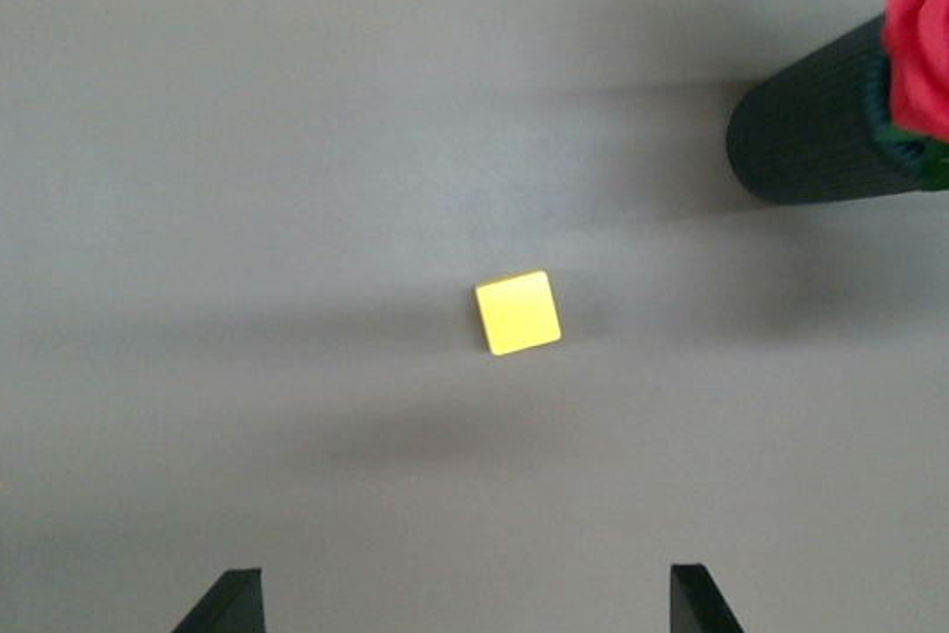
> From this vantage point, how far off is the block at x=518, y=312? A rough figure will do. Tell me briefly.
Estimated at 48 centimetres.
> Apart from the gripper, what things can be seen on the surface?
There is a yellow cube and a dark ribbed vase-like container with a red flower.
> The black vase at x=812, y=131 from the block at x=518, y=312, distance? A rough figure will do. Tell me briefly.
Estimated: 21 centimetres.
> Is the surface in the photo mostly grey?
Yes, the surface is mostly grey.
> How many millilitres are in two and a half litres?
2,500 millilitres
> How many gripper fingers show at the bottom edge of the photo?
Two fingers
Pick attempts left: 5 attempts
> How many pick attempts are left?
5 attempts
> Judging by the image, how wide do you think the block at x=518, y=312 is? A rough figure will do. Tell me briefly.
It measures about 5 centimetres.
